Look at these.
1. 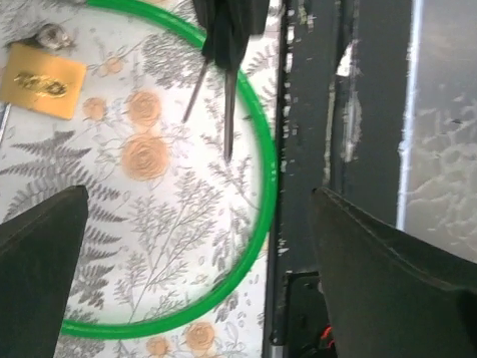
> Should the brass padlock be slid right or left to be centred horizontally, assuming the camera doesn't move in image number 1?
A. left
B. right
B.
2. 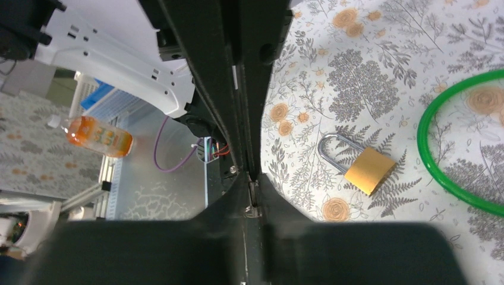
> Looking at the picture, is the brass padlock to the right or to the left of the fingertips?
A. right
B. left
A.
